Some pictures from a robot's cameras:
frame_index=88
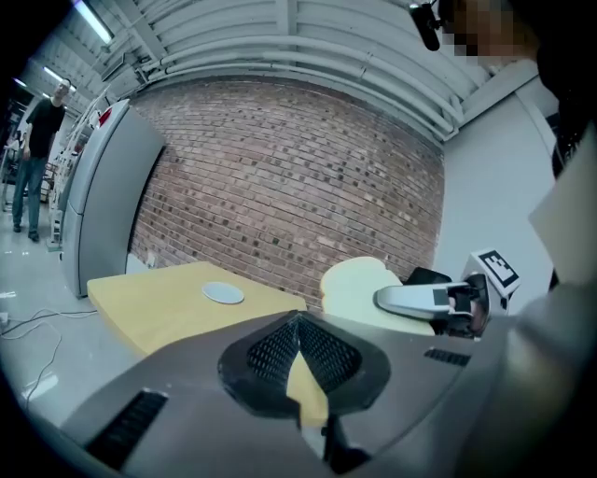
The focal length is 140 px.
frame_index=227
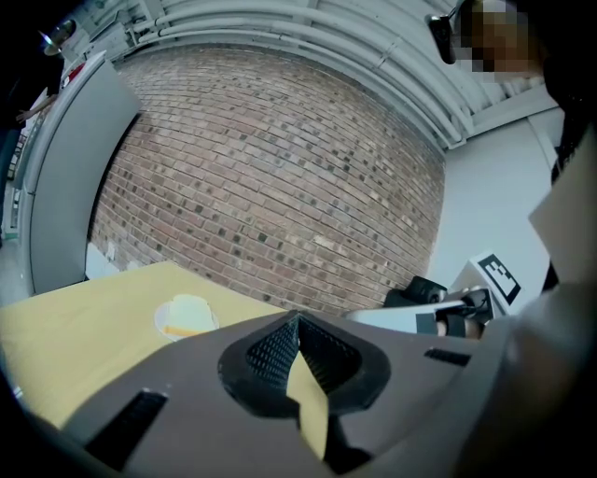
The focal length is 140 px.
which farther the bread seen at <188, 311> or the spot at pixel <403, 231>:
The spot at pixel <403, 231>
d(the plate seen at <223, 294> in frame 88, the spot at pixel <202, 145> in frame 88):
1.25 m
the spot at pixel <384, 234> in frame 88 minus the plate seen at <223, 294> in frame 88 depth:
0.50 m
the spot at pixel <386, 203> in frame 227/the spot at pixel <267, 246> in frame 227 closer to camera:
The spot at pixel <267, 246> in frame 227
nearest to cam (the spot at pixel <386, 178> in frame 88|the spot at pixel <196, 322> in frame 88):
The spot at pixel <196, 322> in frame 88
